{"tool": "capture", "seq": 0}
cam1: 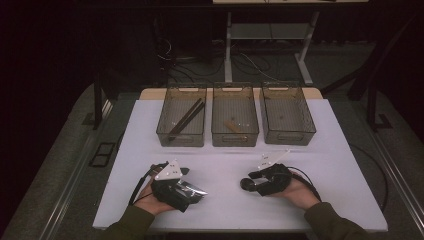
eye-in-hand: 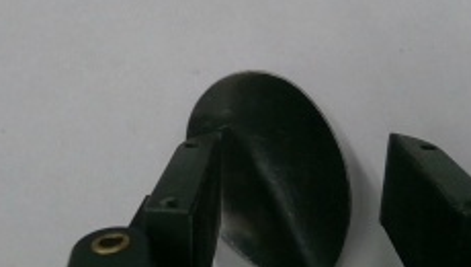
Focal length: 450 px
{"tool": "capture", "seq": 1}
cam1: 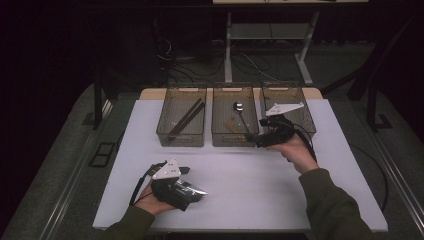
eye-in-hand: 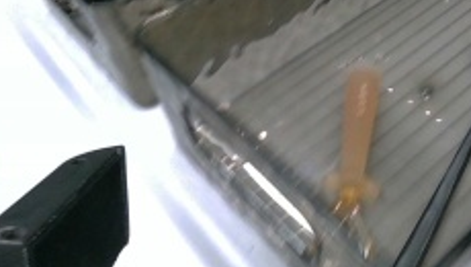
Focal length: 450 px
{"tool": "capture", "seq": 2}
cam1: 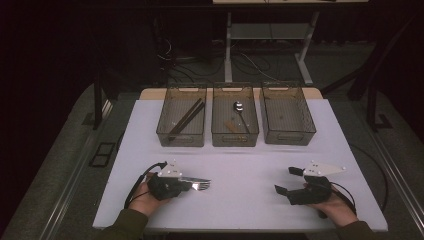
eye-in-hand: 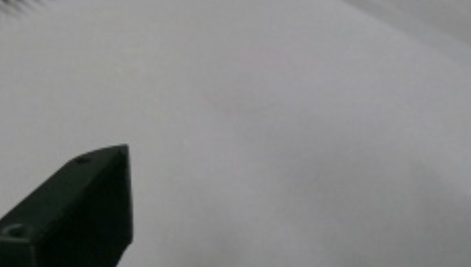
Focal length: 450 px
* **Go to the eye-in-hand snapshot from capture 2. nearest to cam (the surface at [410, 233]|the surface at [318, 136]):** The surface at [410, 233].
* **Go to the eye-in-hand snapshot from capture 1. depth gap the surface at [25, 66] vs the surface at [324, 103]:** 5.8 centimetres.
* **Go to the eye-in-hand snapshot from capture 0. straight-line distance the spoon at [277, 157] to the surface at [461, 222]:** 4.2 centimetres.
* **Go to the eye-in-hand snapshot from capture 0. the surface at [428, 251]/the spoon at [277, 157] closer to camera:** The surface at [428, 251].
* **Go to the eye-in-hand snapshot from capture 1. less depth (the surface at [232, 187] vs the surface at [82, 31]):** The surface at [232, 187].
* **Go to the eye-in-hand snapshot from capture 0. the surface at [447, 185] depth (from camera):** 7.1 centimetres.
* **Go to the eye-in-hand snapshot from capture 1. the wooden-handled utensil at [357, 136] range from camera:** 22.4 centimetres.
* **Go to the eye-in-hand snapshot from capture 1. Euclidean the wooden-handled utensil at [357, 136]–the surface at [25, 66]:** 23.1 centimetres.
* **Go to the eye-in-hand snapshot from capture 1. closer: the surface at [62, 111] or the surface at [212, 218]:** The surface at [212, 218].
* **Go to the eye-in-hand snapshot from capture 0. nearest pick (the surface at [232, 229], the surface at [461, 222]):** The surface at [461, 222].
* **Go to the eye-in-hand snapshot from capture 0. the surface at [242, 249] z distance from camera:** 9.3 centimetres.
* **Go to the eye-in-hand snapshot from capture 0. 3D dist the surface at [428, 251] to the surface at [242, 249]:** 3.7 centimetres.
